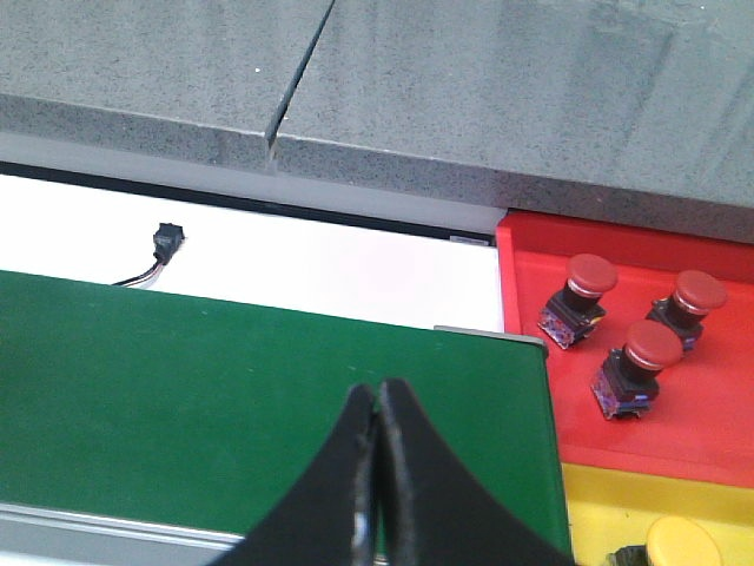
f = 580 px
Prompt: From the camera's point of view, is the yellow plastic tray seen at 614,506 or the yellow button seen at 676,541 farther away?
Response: the yellow plastic tray

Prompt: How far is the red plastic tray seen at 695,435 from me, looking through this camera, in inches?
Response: 17.0 in

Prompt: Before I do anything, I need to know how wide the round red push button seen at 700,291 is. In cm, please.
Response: 3.5 cm

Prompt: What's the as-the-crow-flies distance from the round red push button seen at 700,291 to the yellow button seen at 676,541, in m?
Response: 0.202 m

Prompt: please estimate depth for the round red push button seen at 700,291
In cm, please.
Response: 43.3 cm

